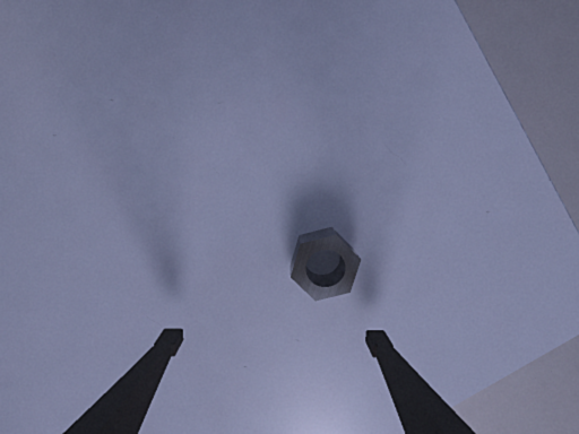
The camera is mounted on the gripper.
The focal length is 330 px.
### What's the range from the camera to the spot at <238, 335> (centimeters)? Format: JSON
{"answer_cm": 19.2}

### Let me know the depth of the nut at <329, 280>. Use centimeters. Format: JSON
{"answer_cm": 17.5}

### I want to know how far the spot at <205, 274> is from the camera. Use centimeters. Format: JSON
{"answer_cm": 18.4}

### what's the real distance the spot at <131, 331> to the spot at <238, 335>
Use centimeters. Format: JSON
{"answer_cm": 6.2}

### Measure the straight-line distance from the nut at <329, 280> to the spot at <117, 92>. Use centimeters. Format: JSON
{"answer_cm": 14.5}

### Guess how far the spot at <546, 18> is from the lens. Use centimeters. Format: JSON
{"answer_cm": 75.1}

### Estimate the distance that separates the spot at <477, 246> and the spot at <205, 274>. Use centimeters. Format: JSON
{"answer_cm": 15.3}

